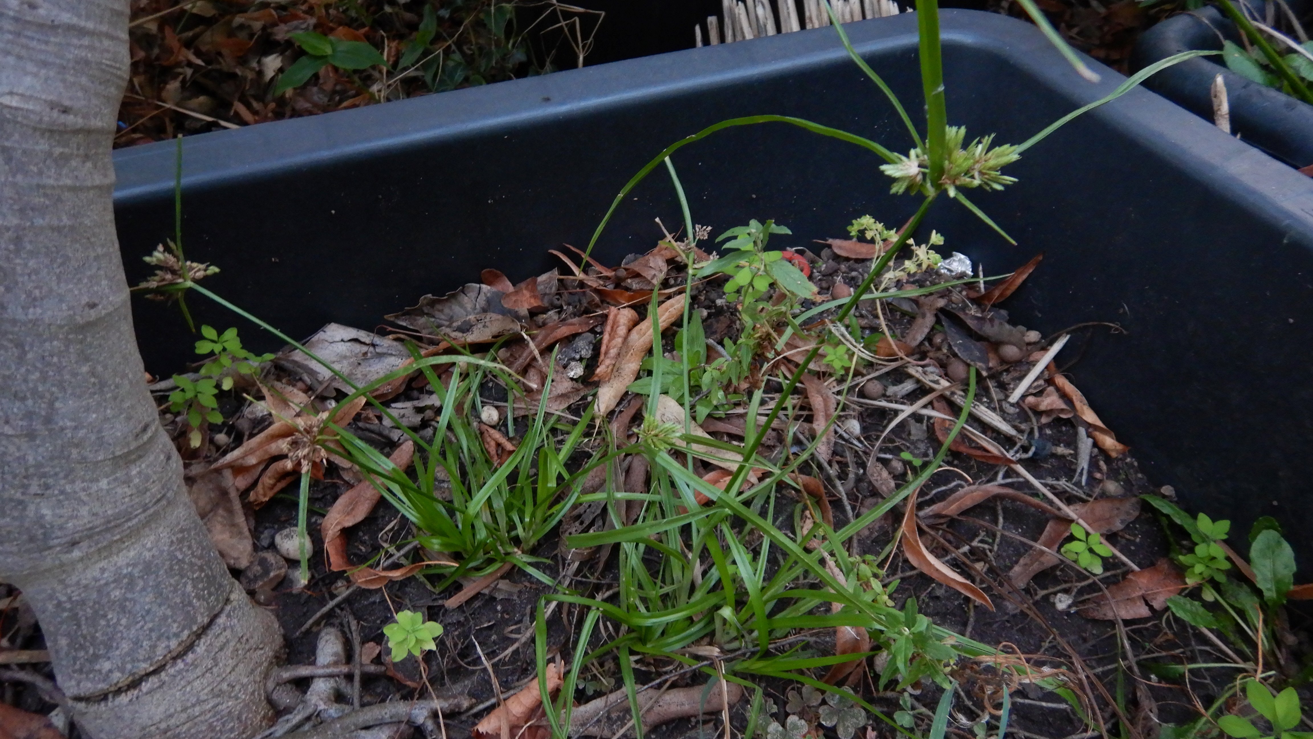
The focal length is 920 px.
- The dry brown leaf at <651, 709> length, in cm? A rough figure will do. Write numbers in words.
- Nine centimetres
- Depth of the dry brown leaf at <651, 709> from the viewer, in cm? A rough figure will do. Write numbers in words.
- Forty-seven centimetres
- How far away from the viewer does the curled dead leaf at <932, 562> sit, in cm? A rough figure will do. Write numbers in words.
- Fifty-one centimetres
